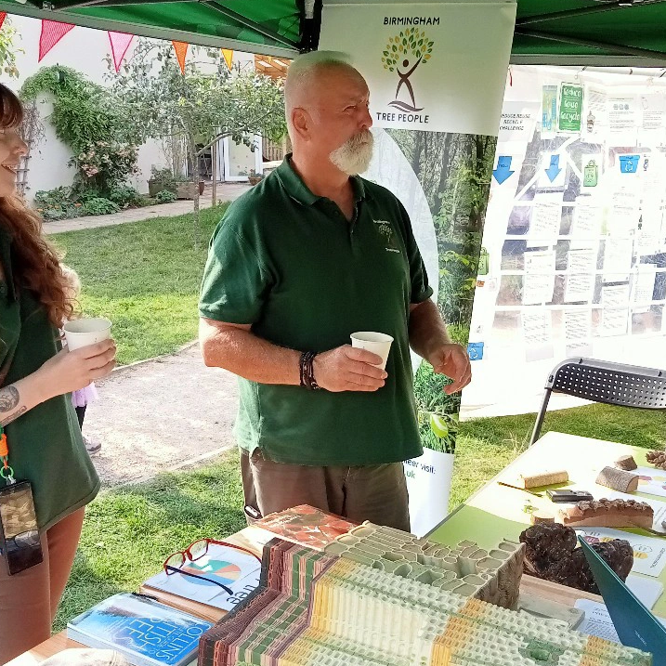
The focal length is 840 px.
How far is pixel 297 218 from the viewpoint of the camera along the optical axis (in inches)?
102

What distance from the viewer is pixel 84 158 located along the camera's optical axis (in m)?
14.1

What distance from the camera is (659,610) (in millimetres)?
2004

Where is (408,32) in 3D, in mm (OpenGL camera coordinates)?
(329, 1317, -3701)

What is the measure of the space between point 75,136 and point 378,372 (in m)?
13.0

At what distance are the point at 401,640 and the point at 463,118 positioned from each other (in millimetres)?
2731

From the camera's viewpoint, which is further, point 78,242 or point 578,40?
point 78,242

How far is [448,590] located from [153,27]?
3021mm

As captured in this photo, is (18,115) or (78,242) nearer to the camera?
(18,115)

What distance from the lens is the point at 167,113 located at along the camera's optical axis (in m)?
14.0

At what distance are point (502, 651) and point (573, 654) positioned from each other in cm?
12

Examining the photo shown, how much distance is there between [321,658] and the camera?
4.62ft

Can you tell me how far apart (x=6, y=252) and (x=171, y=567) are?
2.81ft

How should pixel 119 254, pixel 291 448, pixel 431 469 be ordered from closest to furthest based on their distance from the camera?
pixel 291 448 → pixel 431 469 → pixel 119 254

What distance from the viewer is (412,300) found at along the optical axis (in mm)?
2992

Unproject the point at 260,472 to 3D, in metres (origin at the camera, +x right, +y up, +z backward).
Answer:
(-0.23, -0.44, -2.68)

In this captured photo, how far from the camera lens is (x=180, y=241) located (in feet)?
41.2

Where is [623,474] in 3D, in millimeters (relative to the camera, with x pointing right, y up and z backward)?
(969, -471, -2814)

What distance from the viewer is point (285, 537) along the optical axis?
1.98 m

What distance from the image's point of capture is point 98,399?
677cm

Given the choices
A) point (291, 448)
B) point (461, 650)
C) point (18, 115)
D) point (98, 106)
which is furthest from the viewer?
point (98, 106)

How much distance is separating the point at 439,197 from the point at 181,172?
1302 cm

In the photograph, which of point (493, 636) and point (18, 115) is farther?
point (18, 115)
